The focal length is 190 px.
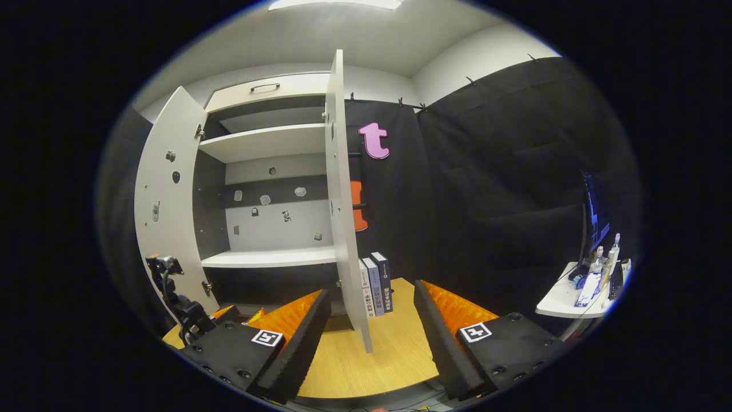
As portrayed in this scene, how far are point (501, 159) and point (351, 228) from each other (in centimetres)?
99.0

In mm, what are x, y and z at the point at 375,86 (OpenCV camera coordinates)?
(94, -1507, 1544)

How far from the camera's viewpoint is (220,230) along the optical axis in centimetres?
58.4

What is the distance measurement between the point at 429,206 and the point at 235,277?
1250 mm

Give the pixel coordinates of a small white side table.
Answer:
[571,298]

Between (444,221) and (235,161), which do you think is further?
(444,221)

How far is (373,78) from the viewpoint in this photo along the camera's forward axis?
1556 millimetres

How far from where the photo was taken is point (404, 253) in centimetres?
110.8

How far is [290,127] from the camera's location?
0.502m

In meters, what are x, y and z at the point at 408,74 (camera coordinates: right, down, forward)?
(0.542, -1.997, 1.694)

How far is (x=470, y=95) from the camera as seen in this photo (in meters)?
0.831

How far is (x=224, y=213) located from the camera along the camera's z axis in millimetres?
634

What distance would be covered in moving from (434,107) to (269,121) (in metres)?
1.220

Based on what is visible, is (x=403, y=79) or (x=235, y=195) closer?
(x=235, y=195)

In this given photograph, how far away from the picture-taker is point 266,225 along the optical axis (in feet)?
2.322

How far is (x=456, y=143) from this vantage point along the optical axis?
3.464 ft

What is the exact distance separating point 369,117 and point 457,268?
1.325 m

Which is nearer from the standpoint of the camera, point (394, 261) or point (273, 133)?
point (273, 133)
